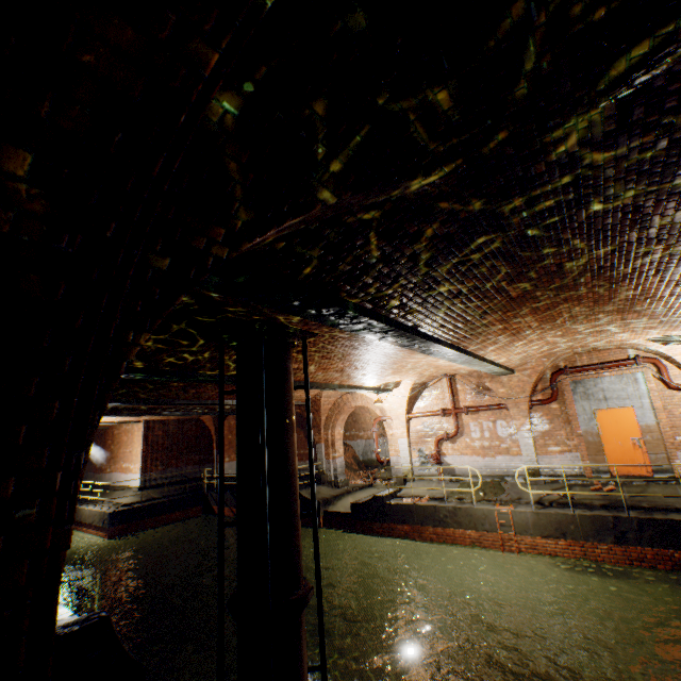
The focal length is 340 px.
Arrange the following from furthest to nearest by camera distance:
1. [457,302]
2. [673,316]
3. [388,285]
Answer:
[673,316] > [457,302] > [388,285]

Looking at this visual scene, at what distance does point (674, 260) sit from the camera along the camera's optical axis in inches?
177

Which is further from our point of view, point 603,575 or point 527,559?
point 527,559

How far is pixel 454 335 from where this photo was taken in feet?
22.2

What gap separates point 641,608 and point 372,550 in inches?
316

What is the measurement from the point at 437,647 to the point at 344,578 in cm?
421

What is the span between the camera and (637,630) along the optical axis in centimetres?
866

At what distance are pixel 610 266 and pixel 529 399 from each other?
9131mm

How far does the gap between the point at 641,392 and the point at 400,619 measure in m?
11.3

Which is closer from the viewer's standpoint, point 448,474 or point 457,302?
point 457,302

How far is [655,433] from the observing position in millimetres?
10570

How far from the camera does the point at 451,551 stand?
11.6 meters

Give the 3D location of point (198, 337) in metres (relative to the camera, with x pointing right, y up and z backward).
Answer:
(-2.65, 0.05, -6.35)

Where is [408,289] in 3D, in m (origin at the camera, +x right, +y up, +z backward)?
(0.89, 0.66, -4.46)

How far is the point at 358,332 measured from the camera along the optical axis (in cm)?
523

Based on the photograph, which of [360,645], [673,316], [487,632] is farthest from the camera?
[360,645]

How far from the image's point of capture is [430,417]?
15.0 meters

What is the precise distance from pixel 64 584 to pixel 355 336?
76.7ft

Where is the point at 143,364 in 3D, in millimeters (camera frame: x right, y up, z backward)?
(-3954, -480, -6820)

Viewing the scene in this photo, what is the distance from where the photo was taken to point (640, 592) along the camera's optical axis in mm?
8742

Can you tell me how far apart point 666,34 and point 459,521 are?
41.6 feet

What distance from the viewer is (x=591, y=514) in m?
9.52

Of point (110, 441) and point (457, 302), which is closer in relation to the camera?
point (457, 302)
